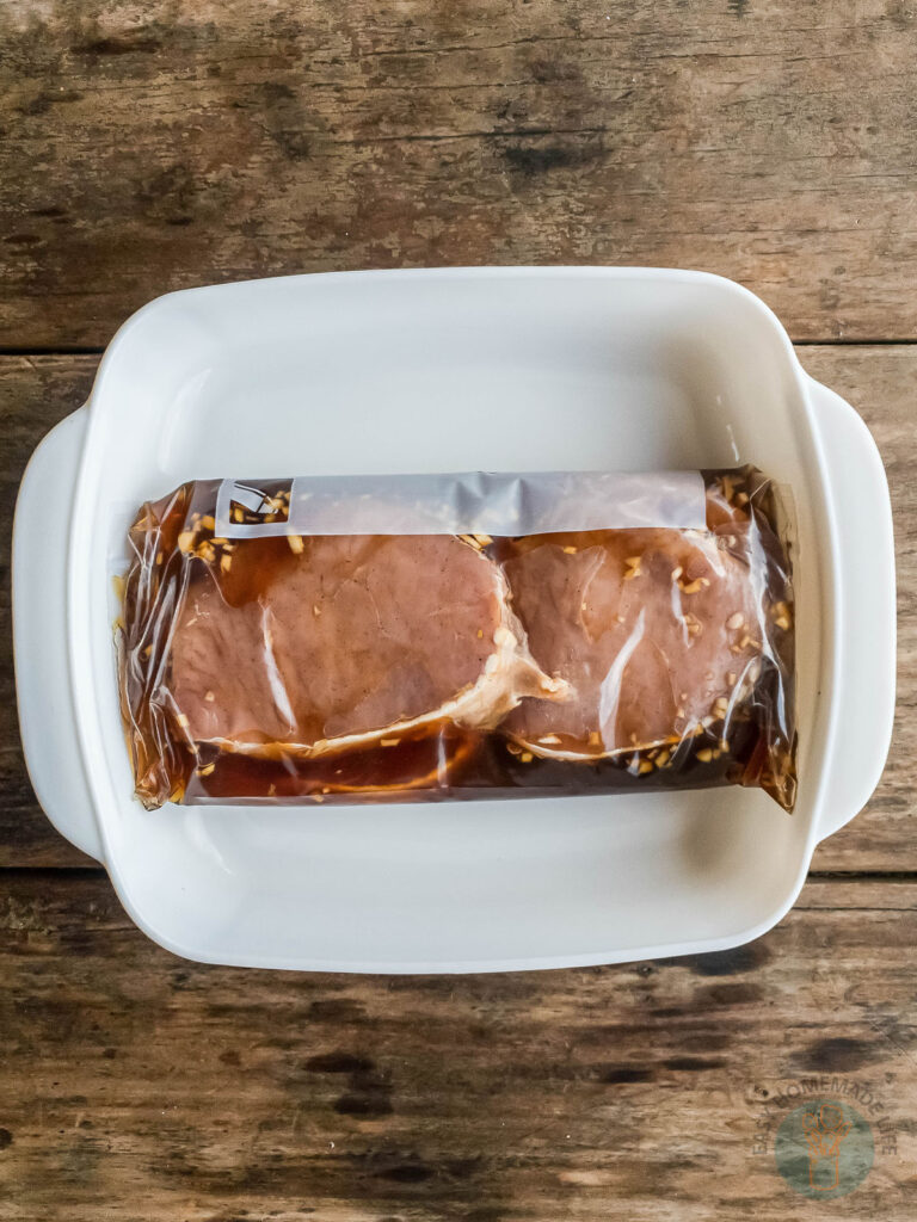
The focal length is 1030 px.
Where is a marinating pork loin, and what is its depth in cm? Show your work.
Location: (348, 646)
Edge pixels: (171, 667), (516, 627)
Size in pixels = √((516 − 171)² + (667 − 627)²) = 347 px
Actual size ≈ 11.3 cm
Distance = focal length × actual size / size in pixels = 1030 × 11.3 / 347 = 33.5 cm
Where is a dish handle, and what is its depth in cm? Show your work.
Location: (859, 606)
Edge pixels: (841, 397), (859, 808)
Size in pixels = √((859 − 841)² + (808 − 397)²) = 411 px
Actual size ≈ 13.7 cm
Distance = focal length × actual size / size in pixels = 1030 × 13.7 / 411 = 34.3 cm
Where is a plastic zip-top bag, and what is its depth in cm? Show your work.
Location: (456, 639)
Edge pixels: (118, 648), (788, 628)
Size in pixels = √((788 − 118)² + (648 − 628)²) = 670 px
Actual size ≈ 22.0 cm
Distance = focal length × actual size / size in pixels = 1030 × 22.0 / 670 = 33.8 cm
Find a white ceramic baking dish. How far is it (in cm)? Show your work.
Location: (429, 420)
Edge pixels: (19, 628), (887, 586)
Size in pixels = √((887 − 19)² + (628 − 586)²) = 869 px
Actual size ≈ 31.6 cm
Distance = focal length × actual size / size in pixels = 1030 × 31.6 / 869 = 37.5 cm
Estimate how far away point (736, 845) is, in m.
0.379
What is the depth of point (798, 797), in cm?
34.5
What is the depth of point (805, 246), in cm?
38.9
